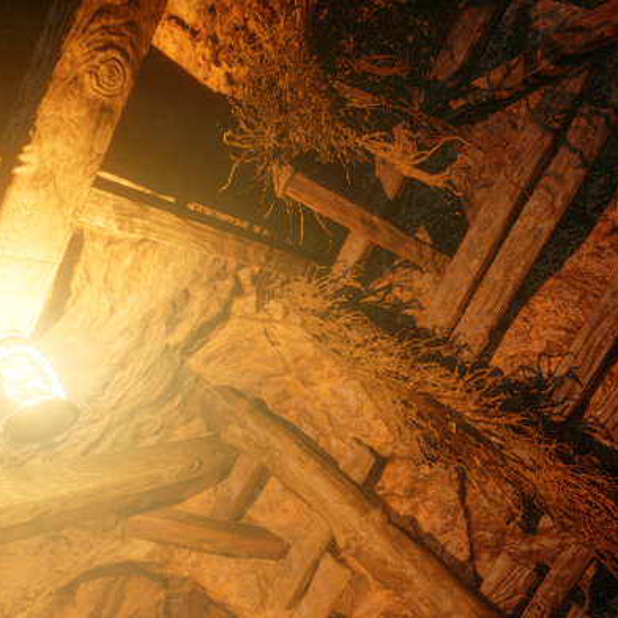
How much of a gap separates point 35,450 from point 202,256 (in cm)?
156

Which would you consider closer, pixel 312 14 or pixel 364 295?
pixel 312 14

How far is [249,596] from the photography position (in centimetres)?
395

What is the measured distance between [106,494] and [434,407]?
209 centimetres

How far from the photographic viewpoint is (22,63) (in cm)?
206

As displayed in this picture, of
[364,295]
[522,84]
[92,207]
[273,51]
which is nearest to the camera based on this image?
[92,207]

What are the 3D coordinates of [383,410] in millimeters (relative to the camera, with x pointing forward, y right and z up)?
(3397, 529, -703)

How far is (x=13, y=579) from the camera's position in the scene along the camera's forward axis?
360 centimetres

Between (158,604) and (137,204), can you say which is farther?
(158,604)

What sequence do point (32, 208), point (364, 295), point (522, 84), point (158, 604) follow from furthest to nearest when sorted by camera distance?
point (158, 604), point (364, 295), point (522, 84), point (32, 208)

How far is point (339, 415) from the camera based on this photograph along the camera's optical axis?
386 centimetres

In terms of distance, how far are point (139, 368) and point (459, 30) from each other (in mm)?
3109

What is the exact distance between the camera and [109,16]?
194 cm

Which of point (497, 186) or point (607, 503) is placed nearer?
point (607, 503)

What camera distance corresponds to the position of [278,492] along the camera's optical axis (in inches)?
167

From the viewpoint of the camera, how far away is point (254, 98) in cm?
300

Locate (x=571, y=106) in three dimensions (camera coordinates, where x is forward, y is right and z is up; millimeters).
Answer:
(3115, 1712, 1313)

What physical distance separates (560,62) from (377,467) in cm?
296

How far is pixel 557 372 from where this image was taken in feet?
9.81

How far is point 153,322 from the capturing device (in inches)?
135

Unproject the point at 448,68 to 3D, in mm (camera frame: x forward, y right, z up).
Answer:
(3344, 952, 1605)

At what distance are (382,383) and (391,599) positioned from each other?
183cm

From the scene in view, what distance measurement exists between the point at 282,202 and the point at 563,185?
1820 mm
